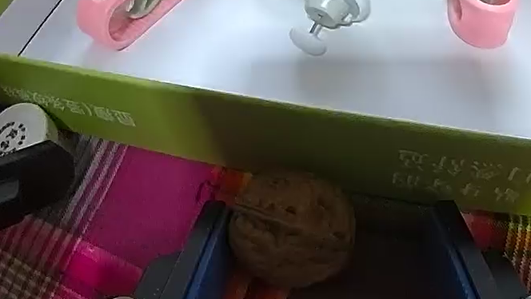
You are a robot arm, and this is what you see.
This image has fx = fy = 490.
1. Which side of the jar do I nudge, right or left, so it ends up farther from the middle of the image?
right
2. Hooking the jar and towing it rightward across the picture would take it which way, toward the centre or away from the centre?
toward the centre
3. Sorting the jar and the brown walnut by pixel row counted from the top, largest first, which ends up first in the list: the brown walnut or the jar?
the brown walnut
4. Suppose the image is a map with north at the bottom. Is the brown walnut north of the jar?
yes
